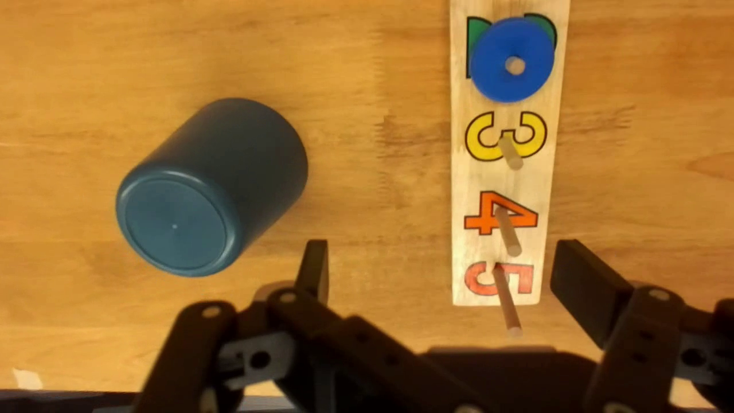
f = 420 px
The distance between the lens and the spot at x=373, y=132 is 0.237 m.
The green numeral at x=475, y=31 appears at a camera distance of 0.206 m.
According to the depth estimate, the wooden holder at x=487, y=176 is 0.238 m from the camera.
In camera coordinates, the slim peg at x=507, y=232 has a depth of 0.243 m.
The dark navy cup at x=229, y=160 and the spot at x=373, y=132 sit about 0.084 m from each other.
